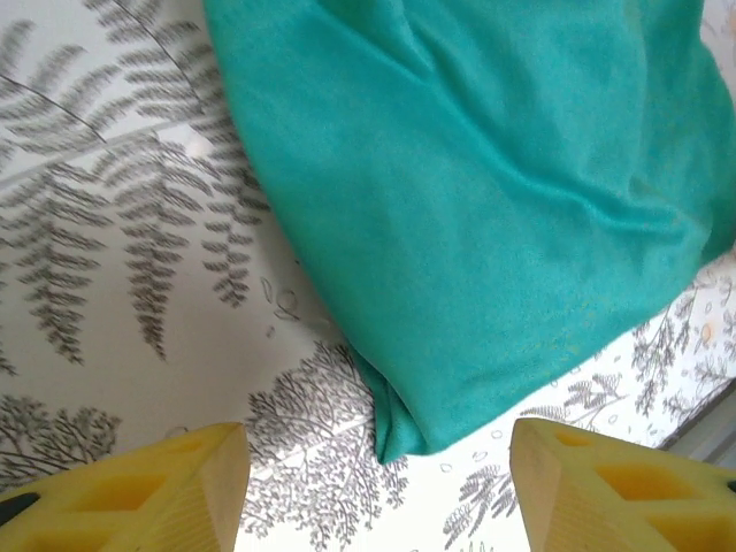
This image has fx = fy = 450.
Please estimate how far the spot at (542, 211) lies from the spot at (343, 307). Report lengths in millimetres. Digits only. 77
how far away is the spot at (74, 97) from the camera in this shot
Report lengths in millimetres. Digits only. 103
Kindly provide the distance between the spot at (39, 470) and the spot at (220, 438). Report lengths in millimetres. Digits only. 54
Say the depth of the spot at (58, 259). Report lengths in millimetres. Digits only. 102
